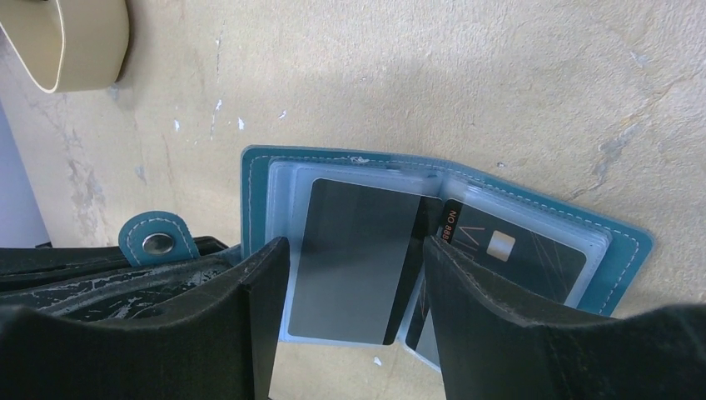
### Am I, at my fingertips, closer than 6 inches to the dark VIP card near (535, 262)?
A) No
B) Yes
B)

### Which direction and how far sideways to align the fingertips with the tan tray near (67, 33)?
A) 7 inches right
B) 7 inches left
B)

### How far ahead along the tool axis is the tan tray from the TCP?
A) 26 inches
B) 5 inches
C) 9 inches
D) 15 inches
B)

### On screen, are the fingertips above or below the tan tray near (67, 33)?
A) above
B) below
B)

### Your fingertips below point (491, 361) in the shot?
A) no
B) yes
A)

